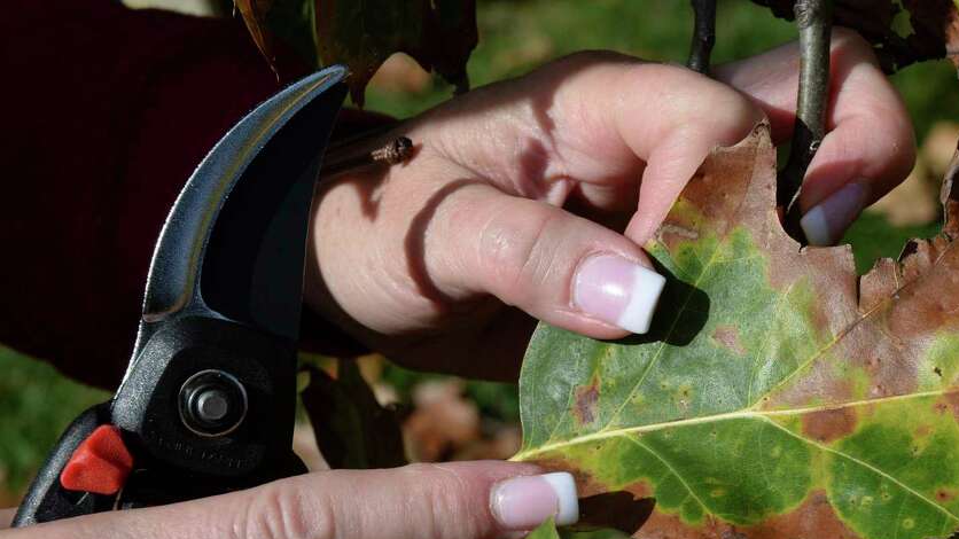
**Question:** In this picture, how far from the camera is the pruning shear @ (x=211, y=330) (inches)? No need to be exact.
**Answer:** Around 14 inches.

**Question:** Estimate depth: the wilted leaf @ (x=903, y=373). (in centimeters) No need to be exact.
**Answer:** Estimated at 31 centimeters.

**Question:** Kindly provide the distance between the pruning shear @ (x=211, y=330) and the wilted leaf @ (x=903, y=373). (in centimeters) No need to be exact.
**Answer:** Approximately 13 centimeters.

